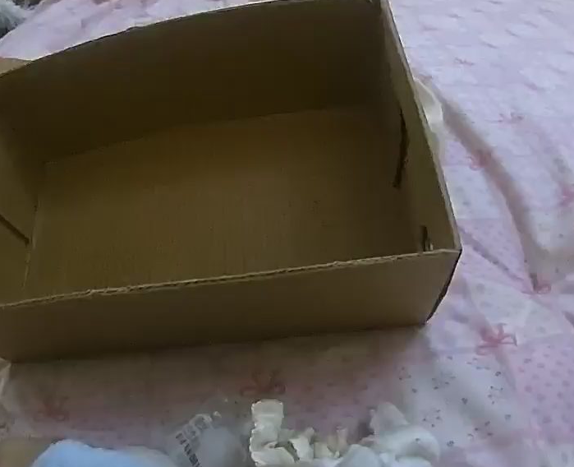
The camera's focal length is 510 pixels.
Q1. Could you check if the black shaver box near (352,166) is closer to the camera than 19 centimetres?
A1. Not in view

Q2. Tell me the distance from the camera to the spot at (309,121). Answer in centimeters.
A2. 37.8 centimetres

